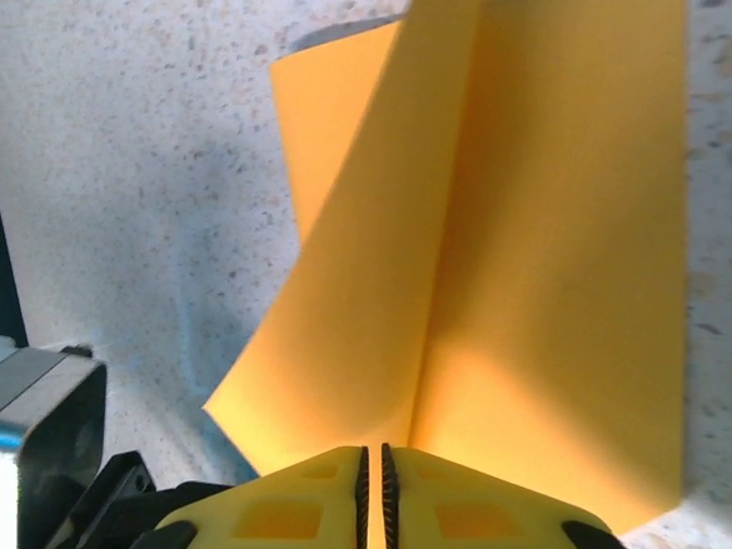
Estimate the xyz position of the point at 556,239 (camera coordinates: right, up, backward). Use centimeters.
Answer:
(3.6, 0.7, -9.3)

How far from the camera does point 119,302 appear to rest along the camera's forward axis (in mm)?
293

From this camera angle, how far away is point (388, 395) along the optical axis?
0.378 ft

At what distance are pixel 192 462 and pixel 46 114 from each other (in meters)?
0.250

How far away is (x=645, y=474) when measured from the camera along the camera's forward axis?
90 millimetres

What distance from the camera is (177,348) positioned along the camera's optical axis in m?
0.242

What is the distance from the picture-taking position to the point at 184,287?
0.220 meters

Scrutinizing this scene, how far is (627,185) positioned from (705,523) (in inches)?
2.41

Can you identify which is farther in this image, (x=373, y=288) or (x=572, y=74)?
(x=373, y=288)

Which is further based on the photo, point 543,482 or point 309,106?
point 309,106

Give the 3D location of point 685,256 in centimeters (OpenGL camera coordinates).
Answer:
(5.2, 0.3, -7.9)

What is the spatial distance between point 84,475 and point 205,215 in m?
0.100

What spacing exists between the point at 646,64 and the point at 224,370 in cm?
18.3

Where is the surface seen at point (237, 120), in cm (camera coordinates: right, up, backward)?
(-4.3, 5.2, -16.5)

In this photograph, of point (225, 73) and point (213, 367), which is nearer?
point (225, 73)

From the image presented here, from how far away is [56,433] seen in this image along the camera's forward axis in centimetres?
12.0

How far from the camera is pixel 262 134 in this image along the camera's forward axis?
6.18 inches

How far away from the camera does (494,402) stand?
109mm

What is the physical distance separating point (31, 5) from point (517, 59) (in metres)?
0.339

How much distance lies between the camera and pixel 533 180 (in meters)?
0.094

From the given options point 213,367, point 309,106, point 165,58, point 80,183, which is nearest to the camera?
point 309,106

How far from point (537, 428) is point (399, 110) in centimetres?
7.3

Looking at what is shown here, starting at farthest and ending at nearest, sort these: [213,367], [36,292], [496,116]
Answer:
[36,292] > [213,367] > [496,116]
